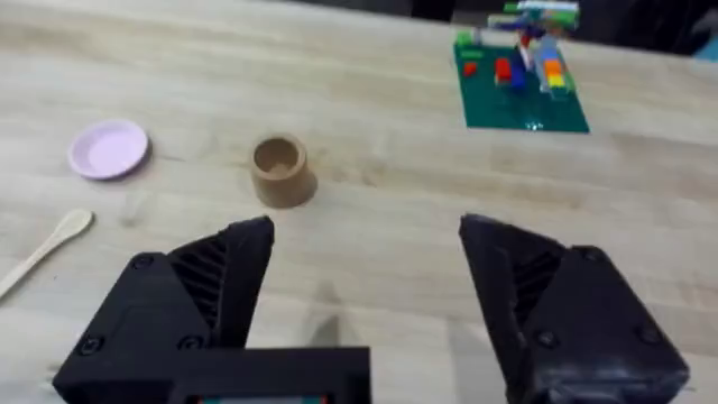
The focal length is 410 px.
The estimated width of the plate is 0.082 metres.
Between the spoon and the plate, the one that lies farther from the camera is the plate.
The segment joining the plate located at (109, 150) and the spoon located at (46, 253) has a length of 0.122 metres.
